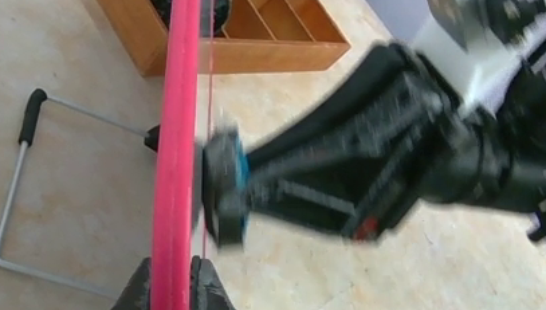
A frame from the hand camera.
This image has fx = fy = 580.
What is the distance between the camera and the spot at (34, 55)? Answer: Around 18 inches.
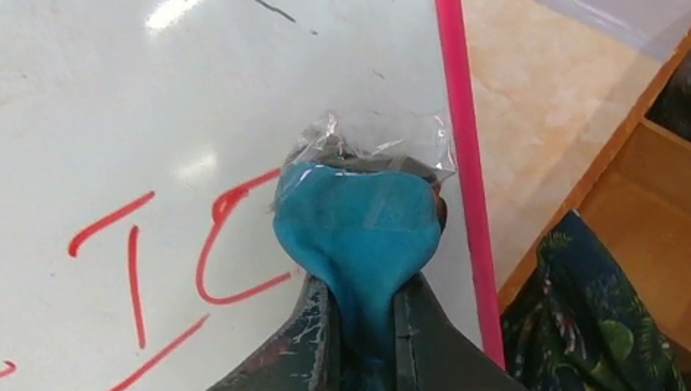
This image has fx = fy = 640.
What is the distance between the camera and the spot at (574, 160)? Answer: Around 13 inches.
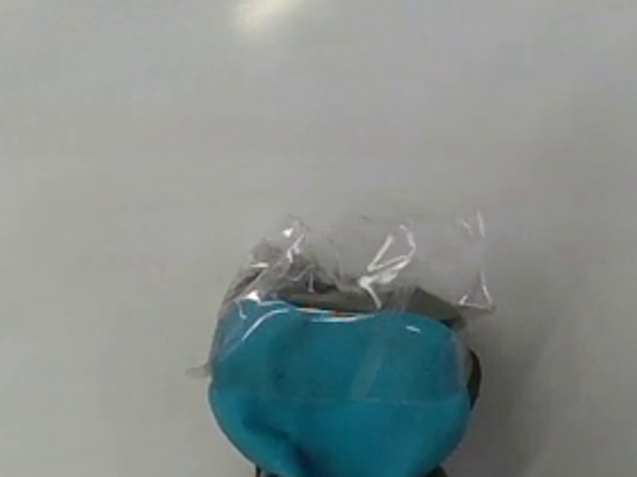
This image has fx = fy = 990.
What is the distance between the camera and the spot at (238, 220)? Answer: Around 6 inches.
